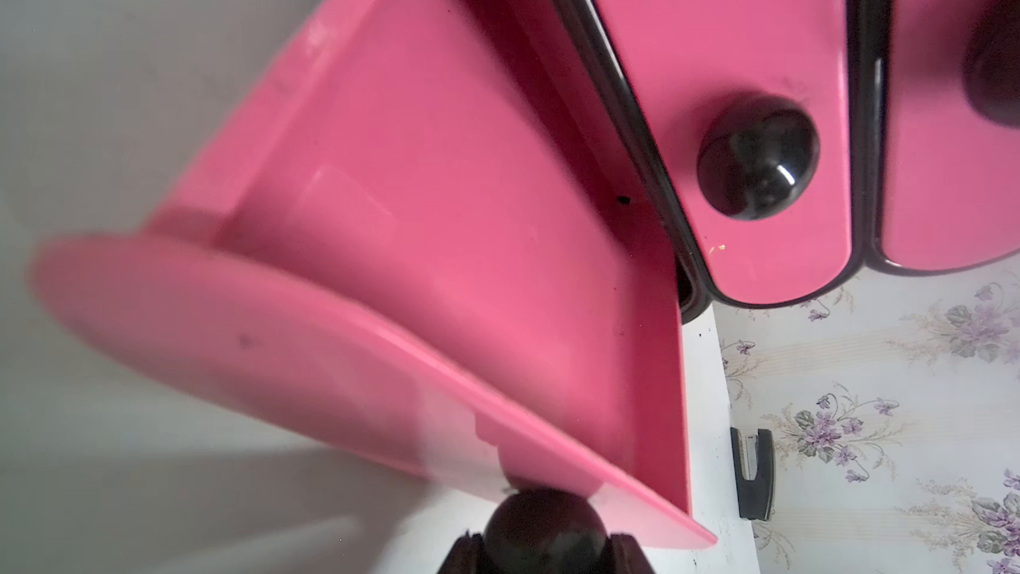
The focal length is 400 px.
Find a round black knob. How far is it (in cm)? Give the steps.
Location: (756, 165)
Opposite edges: (718, 119), (796, 197)
Size in pixels = √((796 - 718)² + (197 - 119)²) = 110 px
True size ≈ 2.9 cm
Depth = focal length · true size / size in pixels = 400 · 2.9 / 110 = 10.5 cm
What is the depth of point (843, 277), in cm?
16.2
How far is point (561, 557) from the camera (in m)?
0.079
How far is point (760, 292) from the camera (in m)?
0.174
